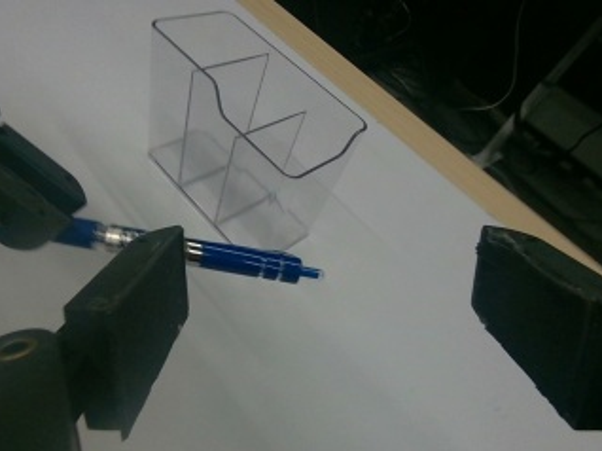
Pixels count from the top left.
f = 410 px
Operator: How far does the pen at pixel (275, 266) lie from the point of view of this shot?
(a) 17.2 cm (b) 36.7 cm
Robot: a
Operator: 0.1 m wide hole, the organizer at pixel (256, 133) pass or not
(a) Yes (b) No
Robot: b
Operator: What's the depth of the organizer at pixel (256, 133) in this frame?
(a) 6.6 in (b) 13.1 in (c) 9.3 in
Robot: c
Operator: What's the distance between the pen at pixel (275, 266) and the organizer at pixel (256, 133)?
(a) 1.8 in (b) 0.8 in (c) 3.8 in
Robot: c
